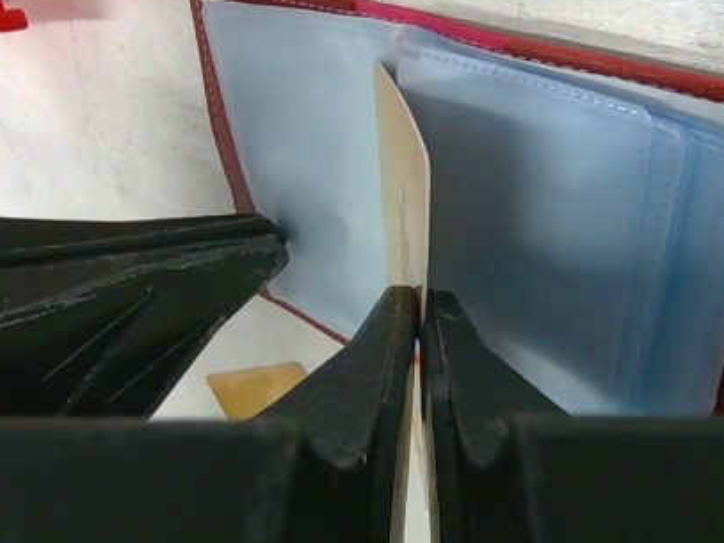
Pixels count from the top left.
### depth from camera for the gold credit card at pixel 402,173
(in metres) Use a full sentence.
Relative to the camera, the gold credit card at pixel 402,173 sits at a depth of 0.15 m.

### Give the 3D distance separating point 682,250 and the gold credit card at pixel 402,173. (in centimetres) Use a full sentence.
A straight line from point 682,250 to the gold credit card at pixel 402,173 would be 6 cm long.

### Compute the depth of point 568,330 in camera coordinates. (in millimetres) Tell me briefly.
Point 568,330 has a depth from the camera of 141 mm.

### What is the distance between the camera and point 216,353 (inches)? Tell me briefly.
The camera sees point 216,353 at a depth of 12 in.

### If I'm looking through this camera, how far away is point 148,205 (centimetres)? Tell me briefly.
From the lens, point 148,205 is about 28 cm away.

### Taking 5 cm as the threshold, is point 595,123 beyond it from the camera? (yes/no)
Yes

